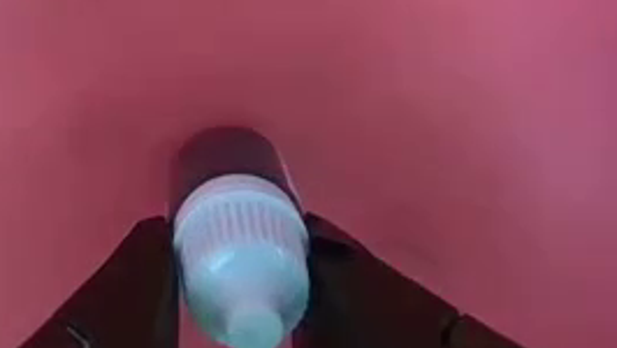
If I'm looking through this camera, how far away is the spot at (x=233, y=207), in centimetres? 9.2
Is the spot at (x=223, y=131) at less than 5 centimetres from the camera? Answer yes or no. no
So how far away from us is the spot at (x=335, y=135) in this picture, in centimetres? 12.8
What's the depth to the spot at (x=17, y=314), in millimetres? 124
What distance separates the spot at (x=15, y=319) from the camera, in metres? 0.124
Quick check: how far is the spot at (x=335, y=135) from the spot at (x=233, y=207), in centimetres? 4.0
